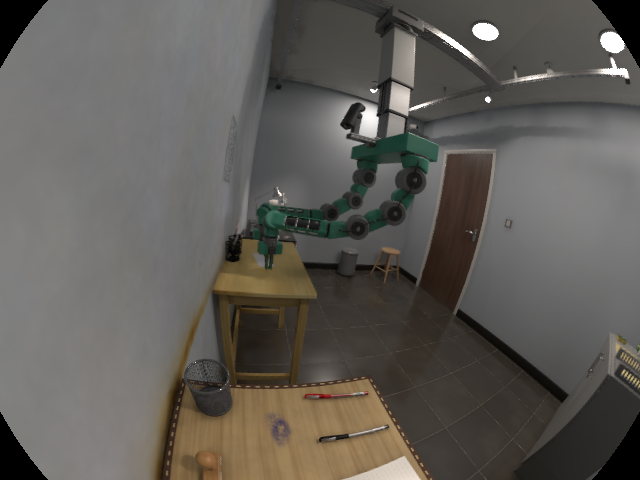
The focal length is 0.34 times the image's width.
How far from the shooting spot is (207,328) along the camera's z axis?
27.91 inches

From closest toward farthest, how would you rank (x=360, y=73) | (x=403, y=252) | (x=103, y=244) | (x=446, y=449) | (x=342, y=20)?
(x=103, y=244)
(x=446, y=449)
(x=342, y=20)
(x=360, y=73)
(x=403, y=252)

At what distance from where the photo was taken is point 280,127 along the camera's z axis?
2.526 metres

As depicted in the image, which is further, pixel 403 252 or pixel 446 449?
pixel 403 252

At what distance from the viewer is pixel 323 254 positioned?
316.6cm

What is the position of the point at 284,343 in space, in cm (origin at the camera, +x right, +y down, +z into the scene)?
(-27.7, 80.9, 156.5)

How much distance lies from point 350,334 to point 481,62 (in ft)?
8.385

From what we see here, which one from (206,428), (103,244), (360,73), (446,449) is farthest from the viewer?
(360,73)

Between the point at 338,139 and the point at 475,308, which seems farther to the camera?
the point at 338,139

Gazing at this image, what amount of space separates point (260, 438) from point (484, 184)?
282.8cm

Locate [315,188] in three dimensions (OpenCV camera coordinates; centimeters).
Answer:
(-6.0, -68.8, 286.9)

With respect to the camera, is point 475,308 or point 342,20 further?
point 475,308

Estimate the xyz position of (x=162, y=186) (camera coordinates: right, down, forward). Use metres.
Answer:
(-0.277, -0.094, 0.308)

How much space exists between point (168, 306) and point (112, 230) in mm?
244

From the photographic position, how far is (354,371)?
1.361m

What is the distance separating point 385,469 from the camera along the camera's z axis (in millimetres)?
223

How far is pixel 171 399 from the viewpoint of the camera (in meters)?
0.292

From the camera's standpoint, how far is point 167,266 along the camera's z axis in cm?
36.1

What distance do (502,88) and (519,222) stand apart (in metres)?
1.287

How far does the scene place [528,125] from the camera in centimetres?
128.6

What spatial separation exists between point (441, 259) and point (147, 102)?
3.121 m

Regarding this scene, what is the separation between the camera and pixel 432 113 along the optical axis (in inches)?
100.17

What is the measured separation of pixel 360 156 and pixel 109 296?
48.47 inches
